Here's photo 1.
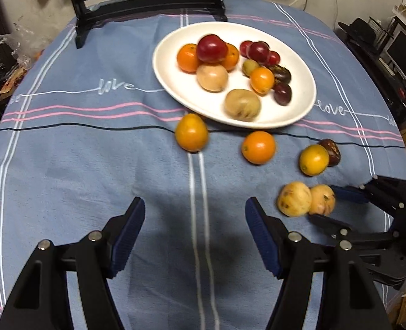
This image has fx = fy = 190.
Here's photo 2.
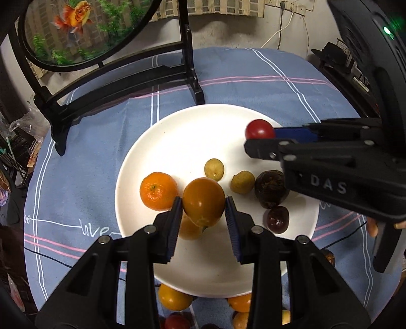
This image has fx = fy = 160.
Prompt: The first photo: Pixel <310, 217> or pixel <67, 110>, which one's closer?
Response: Pixel <310, 217>, by the look of it.

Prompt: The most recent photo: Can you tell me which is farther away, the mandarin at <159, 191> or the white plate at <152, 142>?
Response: The white plate is the more distant one.

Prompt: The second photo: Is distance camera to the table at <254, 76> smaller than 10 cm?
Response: No.

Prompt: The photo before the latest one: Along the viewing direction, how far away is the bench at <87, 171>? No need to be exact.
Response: Approximately 19 cm.

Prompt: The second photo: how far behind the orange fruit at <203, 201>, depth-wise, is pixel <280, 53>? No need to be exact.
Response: 28 cm farther.

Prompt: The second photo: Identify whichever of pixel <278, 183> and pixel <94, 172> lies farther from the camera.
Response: I think pixel <94, 172>.

